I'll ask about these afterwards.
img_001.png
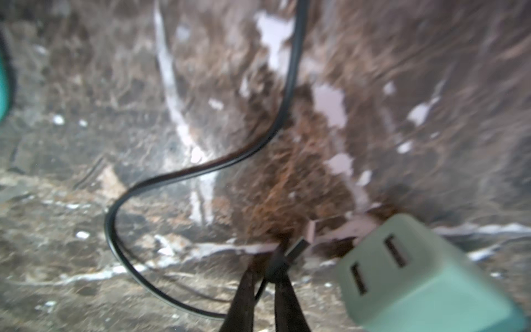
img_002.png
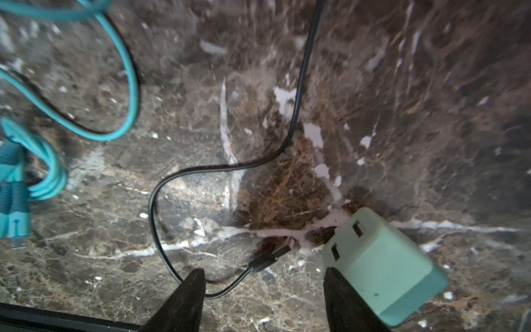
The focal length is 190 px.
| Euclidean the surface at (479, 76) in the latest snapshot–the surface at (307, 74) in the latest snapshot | 8.2 cm |
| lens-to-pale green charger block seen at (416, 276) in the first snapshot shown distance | 6.0 cm |
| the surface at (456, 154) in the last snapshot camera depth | 9.9 cm |
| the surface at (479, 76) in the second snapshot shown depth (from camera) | 9.0 cm |
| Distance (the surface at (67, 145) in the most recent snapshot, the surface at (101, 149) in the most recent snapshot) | 2.2 cm |
